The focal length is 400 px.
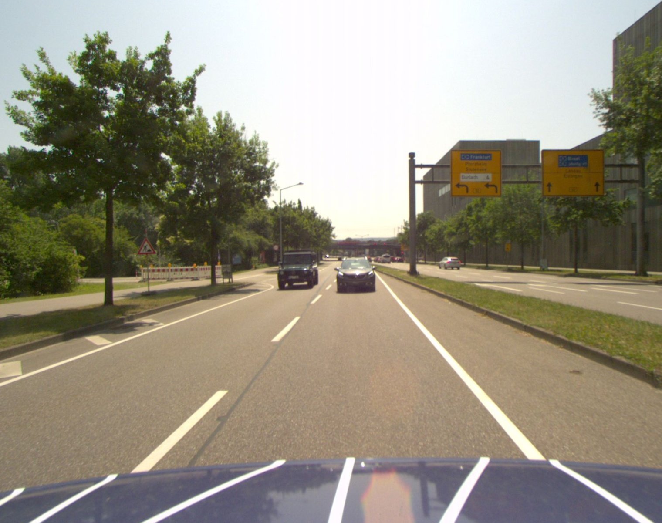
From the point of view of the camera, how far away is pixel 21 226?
2276 cm

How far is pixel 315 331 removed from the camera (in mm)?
8904

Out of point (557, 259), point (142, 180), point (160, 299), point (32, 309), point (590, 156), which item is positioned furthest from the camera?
point (557, 259)

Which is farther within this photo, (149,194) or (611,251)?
(611,251)

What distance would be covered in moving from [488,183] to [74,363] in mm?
23317

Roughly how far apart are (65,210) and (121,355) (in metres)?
5.22

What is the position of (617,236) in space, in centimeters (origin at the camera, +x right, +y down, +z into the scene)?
(2702, -233, 3587)

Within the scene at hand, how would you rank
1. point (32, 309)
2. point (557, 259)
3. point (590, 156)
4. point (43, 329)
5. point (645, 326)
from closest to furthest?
point (645, 326)
point (43, 329)
point (32, 309)
point (590, 156)
point (557, 259)

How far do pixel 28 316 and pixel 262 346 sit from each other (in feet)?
28.8

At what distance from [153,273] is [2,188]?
14385 mm

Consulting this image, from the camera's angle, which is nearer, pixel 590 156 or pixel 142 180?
pixel 142 180

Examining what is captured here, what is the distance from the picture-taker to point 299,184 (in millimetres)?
46265

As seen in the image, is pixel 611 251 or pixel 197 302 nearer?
pixel 197 302

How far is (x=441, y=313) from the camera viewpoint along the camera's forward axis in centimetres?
1084

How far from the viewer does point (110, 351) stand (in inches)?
312

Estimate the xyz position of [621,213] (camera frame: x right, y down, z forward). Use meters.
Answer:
(21.73, -3.60, 28.46)

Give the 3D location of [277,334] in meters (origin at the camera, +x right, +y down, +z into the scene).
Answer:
(-1.17, 1.62, 8.96)

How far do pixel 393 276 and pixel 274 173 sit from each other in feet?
35.5

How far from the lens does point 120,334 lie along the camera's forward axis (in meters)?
9.63

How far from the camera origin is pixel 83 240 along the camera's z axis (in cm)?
4446

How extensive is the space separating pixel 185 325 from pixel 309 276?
10.1 metres

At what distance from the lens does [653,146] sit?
21.7m

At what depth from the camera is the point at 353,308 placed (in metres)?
12.3
